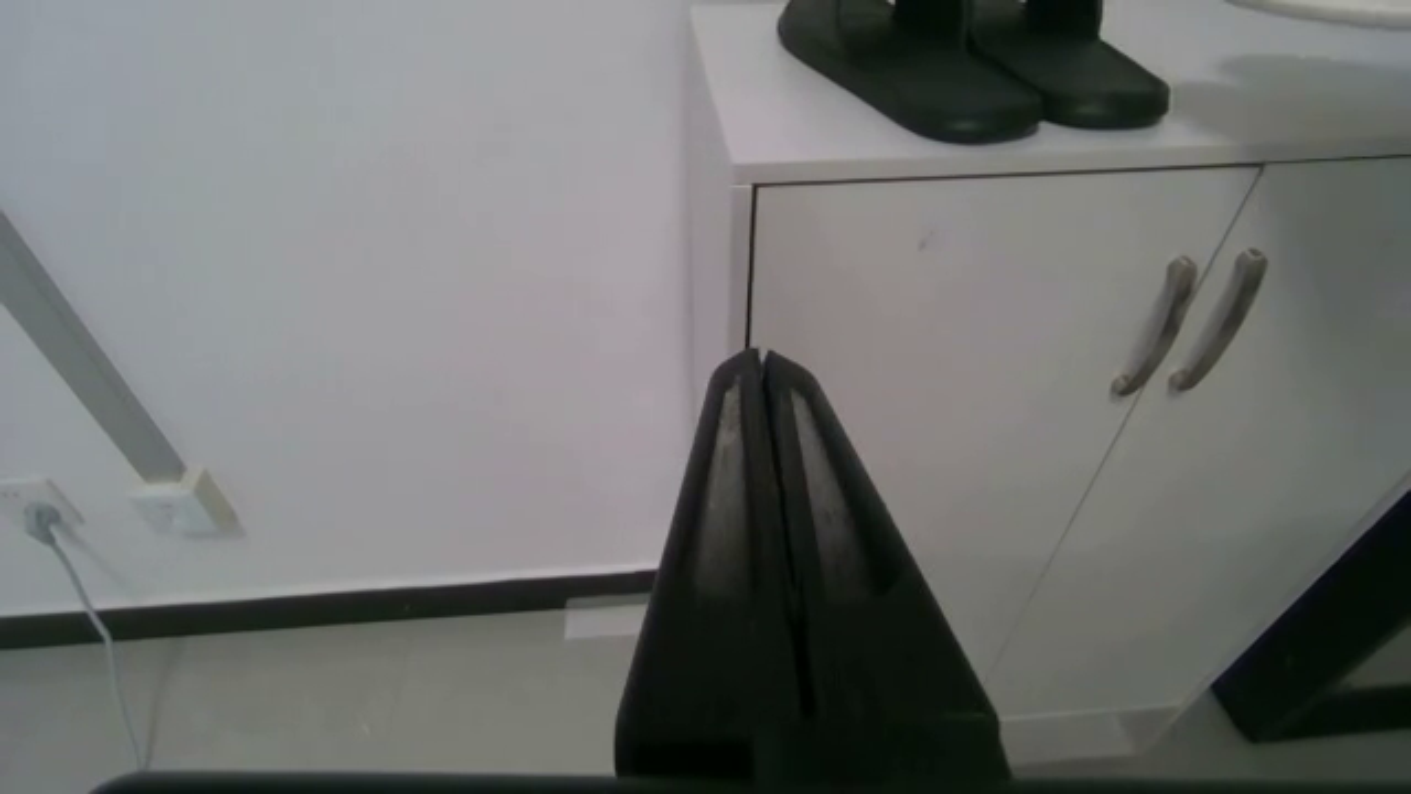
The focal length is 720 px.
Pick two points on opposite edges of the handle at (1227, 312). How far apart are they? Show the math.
Actual span ≈ 10.0 cm
Opposite edges: (1183, 392), (1261, 253)
Apparent span = √((1261 − 1183)² + (392 − 253)²) = 159 px
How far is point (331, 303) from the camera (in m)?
0.69
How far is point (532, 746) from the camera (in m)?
0.93
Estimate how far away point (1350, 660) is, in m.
0.84
